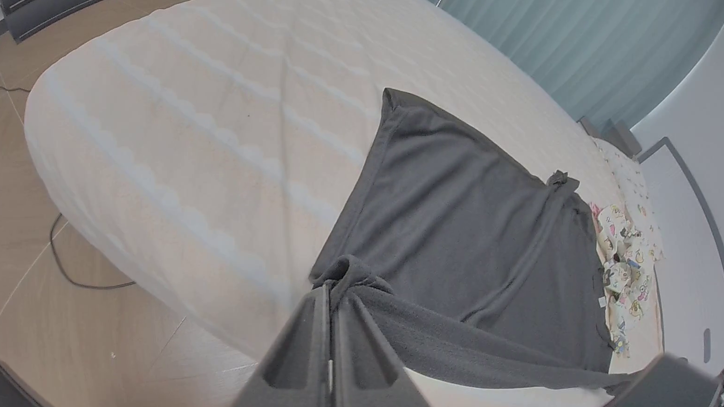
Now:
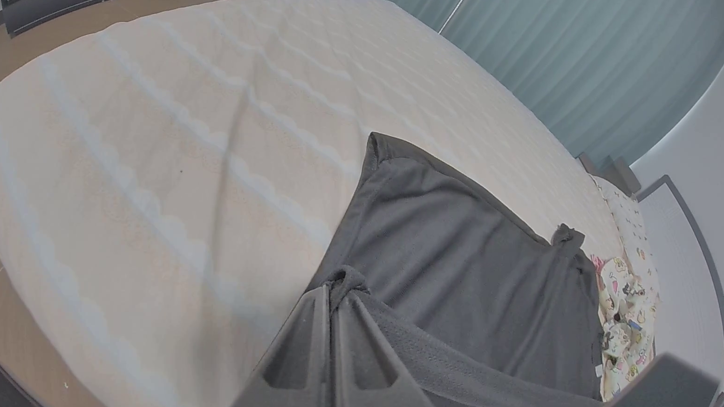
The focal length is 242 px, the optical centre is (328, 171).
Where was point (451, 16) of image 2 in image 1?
out of view
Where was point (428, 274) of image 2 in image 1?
[440, 188]
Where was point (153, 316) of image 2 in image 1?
[243, 213]
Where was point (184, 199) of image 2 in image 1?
[255, 133]
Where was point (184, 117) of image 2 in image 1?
[240, 78]
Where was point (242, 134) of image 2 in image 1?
[287, 90]
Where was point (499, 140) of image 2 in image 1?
[495, 99]
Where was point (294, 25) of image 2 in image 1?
[307, 5]
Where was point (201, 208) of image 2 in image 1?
[269, 139]
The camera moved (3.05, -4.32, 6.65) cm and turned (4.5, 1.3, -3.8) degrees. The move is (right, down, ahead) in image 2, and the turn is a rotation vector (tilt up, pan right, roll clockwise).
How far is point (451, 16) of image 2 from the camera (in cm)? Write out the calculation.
In image 1: out of view, so can't triangulate
Depth ≈ 118.8 cm
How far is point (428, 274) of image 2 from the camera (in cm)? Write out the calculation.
In image 1: (440, 188)
Lens distortion: too large to triangulate
Depth ≈ 19.4 cm
